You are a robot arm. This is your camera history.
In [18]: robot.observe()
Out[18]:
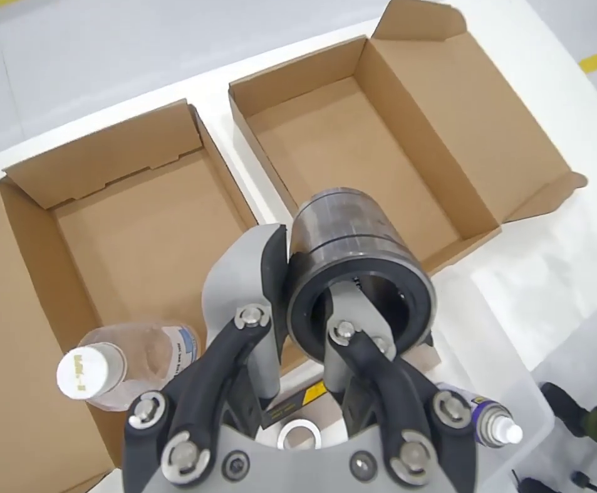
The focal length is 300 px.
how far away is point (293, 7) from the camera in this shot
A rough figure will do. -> Maybe 59 in.
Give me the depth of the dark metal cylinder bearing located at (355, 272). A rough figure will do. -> It's about 4 in away.
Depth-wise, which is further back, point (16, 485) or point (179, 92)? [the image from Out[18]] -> Point (179, 92) is further.
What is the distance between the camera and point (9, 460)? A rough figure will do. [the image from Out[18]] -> About 10 in from the camera.
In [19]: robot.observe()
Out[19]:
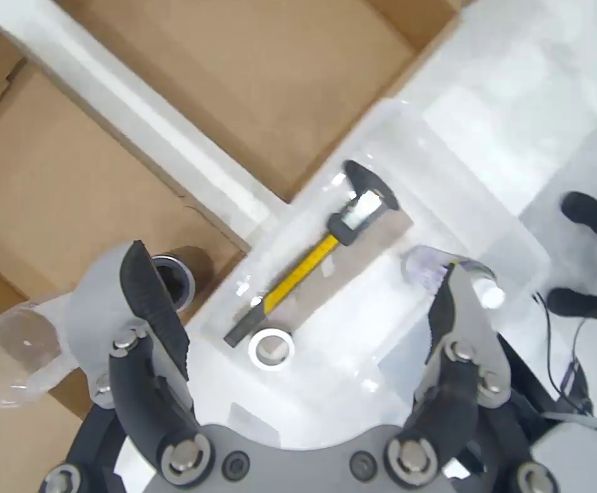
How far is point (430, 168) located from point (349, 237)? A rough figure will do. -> Somewhere around 5 in.
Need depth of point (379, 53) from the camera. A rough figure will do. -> 12 in from the camera.
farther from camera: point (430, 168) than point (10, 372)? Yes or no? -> Yes.
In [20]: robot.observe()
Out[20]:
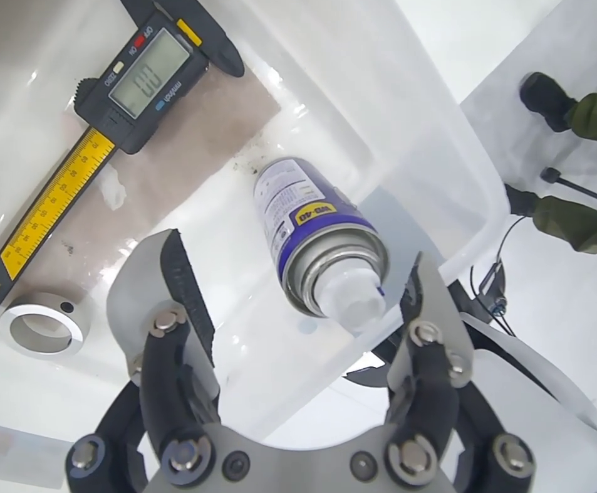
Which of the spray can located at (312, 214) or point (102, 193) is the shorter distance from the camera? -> That would be the spray can located at (312, 214).
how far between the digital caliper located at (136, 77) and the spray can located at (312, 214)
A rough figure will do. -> They're about 4 in apart.
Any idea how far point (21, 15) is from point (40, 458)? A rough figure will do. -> That's roughly 10 in.
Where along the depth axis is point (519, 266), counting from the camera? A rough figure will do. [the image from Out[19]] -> It's roughly 10 in from the lens.
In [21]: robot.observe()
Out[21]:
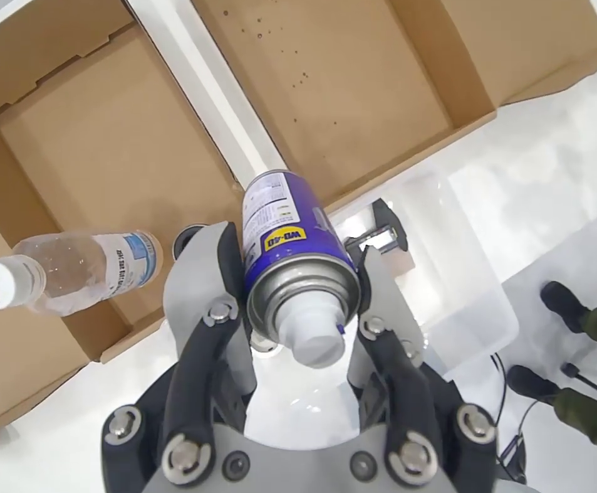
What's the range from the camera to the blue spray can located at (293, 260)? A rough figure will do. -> 4 in, roughly.
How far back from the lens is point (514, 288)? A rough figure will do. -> Depth: 45 in.
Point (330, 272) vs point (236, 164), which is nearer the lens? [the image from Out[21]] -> Point (330, 272) is the nearer one.
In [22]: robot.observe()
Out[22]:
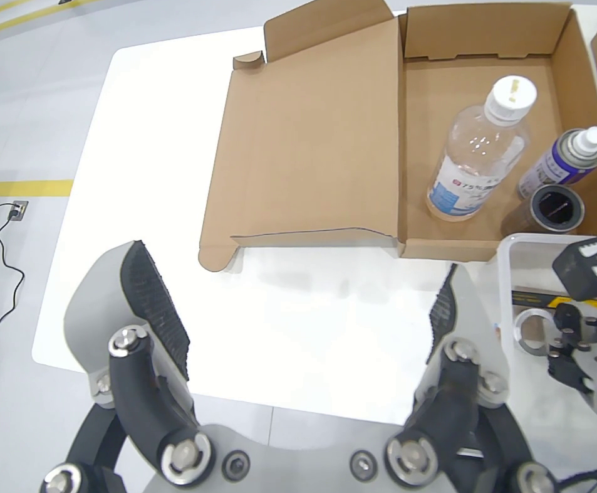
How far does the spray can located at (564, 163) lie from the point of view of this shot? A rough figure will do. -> 11 in from the camera.
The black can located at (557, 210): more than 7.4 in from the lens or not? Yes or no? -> Yes.
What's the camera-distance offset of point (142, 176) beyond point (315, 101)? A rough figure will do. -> 3 in more distance.
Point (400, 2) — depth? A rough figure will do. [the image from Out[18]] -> Depth: 16 in.
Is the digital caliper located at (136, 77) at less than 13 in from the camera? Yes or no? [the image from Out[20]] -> Yes.
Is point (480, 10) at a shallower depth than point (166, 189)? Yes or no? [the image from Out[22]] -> Yes.
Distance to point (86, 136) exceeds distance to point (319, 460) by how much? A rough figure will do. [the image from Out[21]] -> Roughly 11 in farther from the camera.
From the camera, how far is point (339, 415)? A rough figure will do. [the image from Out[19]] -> The depth is 14 in.
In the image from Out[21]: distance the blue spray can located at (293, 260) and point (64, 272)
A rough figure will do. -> Approximately 7 in.
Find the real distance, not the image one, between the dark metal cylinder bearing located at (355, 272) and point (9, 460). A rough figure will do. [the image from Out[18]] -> That's roughly 15 in.
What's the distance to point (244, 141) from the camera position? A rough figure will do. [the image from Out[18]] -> About 17 in from the camera.
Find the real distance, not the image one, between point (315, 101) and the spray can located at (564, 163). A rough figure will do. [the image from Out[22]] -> Just about 12 in.
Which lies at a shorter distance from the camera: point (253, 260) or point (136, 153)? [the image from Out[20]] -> It's point (136, 153).
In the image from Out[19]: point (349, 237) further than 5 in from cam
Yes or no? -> Yes.
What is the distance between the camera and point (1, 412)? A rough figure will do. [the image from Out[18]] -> That's 11 in.
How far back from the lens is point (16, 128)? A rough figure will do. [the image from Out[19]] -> It's roughly 12 in from the lens.
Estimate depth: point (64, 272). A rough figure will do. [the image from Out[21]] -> The depth is 8 in.
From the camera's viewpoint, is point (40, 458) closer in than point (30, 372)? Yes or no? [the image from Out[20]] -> Yes.
